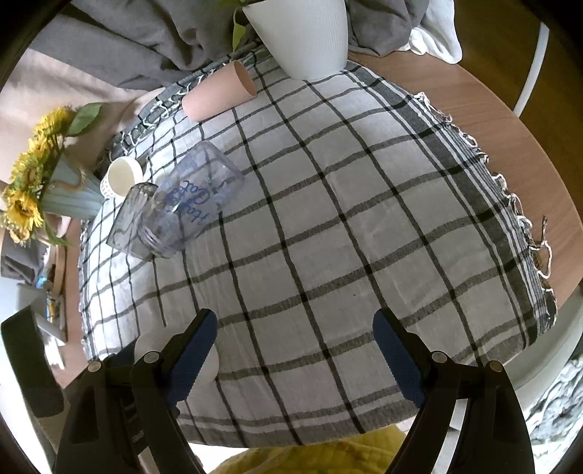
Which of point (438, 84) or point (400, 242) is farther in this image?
point (438, 84)

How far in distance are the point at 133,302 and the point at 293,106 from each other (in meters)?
0.35

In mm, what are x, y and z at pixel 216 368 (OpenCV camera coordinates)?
(-76, 115, 188)

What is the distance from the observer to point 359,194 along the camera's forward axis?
199 millimetres

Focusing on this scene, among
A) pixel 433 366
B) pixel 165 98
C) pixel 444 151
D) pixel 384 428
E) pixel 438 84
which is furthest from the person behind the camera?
pixel 165 98

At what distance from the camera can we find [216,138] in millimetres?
284

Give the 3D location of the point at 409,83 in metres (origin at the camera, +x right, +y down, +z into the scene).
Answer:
(0.169, -0.244, 0.228)

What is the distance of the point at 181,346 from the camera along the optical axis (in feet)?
0.25

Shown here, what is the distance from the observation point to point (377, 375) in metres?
0.15

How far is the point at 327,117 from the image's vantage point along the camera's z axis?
236mm

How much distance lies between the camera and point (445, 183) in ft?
0.58

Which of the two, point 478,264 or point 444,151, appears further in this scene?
point 444,151

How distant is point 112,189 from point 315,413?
1.360ft

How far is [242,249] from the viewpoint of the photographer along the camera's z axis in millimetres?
218

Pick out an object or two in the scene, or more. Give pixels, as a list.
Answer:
- sunflower vase [62, 193]

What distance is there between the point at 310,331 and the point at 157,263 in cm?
21.0

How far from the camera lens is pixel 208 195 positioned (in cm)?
19.3

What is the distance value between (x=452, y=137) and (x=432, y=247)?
13.7 cm
